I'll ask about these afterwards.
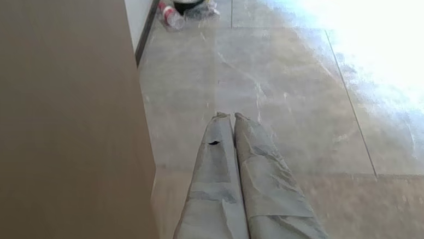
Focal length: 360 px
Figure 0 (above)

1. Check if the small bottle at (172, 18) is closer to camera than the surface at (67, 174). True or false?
False.
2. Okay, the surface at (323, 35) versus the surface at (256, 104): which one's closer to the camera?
The surface at (256, 104) is nearer the lens.
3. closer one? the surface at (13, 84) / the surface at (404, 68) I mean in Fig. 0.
The surface at (13, 84) is closer.
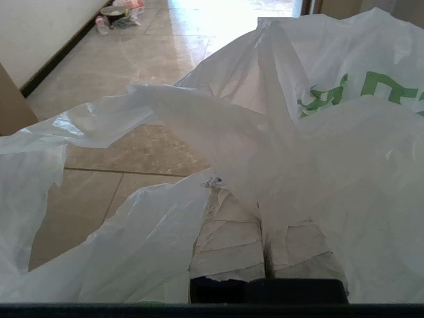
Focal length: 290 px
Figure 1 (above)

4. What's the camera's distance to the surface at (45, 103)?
Roughly 1.32 m.
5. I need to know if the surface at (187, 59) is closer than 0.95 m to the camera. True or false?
False.
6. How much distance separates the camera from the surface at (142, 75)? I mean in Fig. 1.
I'd estimate 1.44 m.
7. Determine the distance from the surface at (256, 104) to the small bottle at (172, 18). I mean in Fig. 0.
Close to 0.64 m.
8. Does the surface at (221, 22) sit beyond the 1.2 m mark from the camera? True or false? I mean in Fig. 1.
True.
